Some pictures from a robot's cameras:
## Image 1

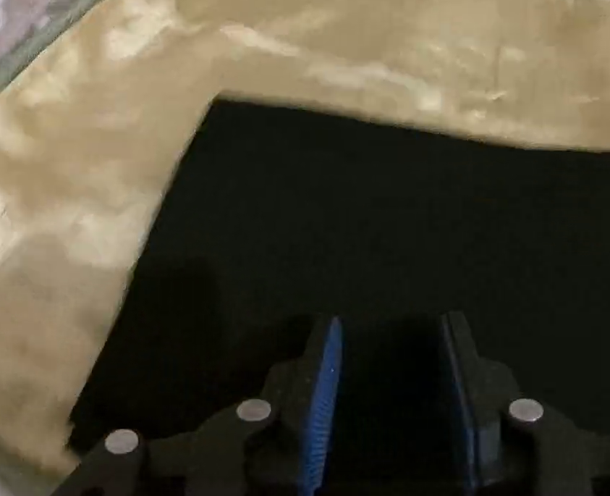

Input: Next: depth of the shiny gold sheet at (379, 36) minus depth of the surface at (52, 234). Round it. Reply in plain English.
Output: Around 0.09 m deeper.
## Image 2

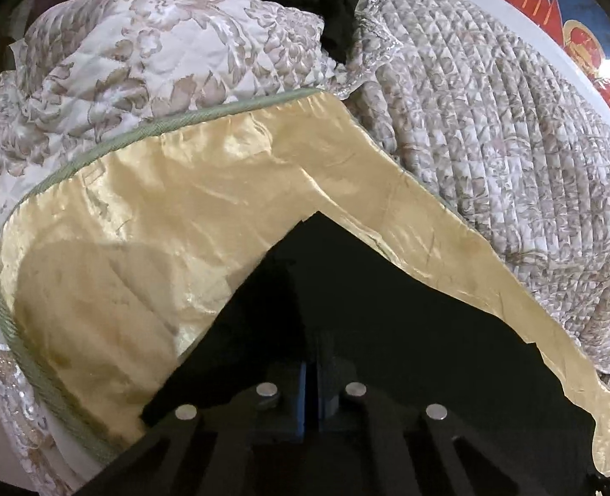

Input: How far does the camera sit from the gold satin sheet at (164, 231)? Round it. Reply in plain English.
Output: About 0.13 m from the camera.
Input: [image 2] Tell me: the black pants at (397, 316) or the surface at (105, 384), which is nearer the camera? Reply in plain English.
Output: The surface at (105, 384) is nearer.
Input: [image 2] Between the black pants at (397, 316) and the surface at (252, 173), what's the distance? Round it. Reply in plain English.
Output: I'd say 0.15 m.
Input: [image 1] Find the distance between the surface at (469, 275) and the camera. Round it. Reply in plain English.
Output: Somewhere near 0.14 m.
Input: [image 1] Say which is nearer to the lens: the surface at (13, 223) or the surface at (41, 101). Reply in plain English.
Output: That's the surface at (13, 223).
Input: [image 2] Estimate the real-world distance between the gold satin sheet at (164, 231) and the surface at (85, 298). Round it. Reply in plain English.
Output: I'd say 0.06 m.
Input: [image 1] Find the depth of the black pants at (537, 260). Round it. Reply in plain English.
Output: Roughly 0.14 m from the viewpoint.
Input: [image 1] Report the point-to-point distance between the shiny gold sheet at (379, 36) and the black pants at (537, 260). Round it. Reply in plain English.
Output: My estimate is 0.16 m.
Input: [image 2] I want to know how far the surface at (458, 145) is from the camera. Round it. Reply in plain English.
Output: I'd estimate 0.39 m.
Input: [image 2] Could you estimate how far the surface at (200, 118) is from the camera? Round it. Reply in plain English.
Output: Approximately 0.18 m.
